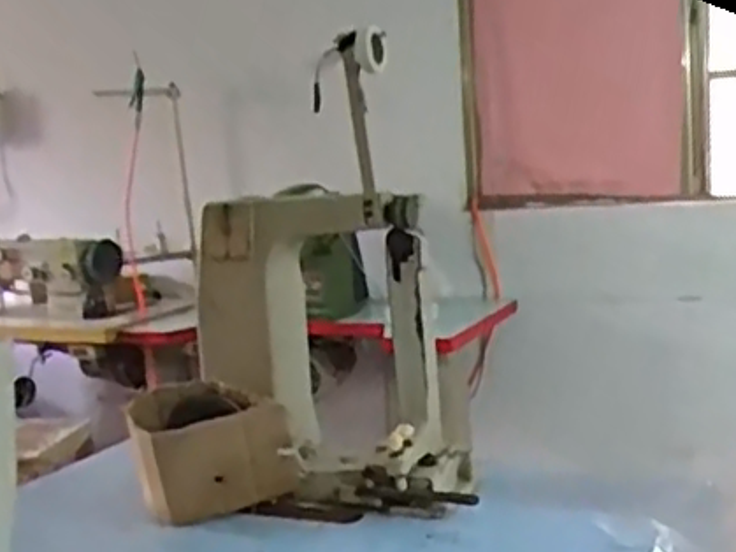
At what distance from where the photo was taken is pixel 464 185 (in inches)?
115.74

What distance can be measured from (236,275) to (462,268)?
1666 mm

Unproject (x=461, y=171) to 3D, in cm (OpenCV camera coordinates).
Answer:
(27.6, -31.0, 293.1)

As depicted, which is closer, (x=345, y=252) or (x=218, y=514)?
(x=218, y=514)

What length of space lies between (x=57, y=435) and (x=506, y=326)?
4.275 feet

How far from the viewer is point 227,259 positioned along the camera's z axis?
4.493 ft

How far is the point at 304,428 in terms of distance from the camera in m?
1.416

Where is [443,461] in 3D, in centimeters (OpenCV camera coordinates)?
(10.1, 24.8, 132.2)

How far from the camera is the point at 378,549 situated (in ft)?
4.038

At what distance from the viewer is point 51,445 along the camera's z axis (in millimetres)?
2716

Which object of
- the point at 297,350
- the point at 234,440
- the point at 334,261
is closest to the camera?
the point at 234,440

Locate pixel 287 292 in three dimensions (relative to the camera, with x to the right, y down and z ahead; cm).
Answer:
(-11.4, 2.3, 139.8)

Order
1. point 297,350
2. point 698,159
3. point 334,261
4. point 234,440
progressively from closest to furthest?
point 234,440
point 297,350
point 698,159
point 334,261

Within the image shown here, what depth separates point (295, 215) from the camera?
135.0 centimetres

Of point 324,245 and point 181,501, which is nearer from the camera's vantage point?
point 181,501

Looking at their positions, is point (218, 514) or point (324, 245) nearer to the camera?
point (218, 514)

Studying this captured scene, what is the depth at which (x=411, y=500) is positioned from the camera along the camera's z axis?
4.161ft

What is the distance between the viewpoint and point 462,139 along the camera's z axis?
9.608 feet

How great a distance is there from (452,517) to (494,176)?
1822 millimetres

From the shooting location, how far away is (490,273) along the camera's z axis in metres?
2.954

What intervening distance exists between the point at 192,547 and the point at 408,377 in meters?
0.357

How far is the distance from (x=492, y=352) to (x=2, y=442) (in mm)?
2159

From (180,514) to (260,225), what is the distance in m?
0.391
